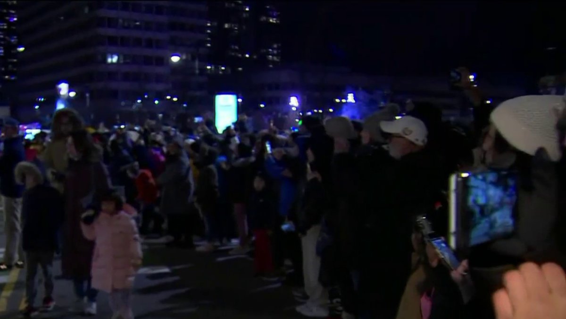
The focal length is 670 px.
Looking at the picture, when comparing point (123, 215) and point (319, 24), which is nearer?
point (123, 215)

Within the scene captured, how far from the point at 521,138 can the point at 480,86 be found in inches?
173

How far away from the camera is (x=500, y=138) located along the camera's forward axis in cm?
186

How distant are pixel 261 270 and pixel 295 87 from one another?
6432 cm

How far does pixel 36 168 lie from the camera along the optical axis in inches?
304

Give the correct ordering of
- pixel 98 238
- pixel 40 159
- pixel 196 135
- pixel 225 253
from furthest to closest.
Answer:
pixel 196 135 → pixel 225 253 → pixel 40 159 → pixel 98 238

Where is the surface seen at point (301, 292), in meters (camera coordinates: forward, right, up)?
(8.80, 0.24, -1.74)

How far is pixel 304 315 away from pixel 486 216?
6510 millimetres

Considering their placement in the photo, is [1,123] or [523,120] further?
[1,123]

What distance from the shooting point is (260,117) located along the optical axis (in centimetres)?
3472

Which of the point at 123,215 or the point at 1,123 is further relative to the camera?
the point at 1,123

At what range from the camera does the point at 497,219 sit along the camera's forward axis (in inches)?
57.2

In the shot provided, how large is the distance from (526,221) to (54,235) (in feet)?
22.6

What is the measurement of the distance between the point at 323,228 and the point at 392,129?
2.67 metres

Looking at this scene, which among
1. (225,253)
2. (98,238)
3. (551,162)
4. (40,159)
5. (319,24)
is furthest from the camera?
(319,24)

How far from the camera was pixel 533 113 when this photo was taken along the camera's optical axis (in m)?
1.62

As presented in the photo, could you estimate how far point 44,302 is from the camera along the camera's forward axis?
767 cm

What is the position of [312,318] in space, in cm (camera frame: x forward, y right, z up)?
(763, 34, -181)

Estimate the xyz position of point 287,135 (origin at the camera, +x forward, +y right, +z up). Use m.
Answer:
(12.24, 0.09, 0.44)

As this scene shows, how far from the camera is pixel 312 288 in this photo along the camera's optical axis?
26.1ft

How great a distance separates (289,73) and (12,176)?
223 ft

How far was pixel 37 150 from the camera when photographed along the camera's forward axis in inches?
510

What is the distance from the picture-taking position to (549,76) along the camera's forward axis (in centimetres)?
577
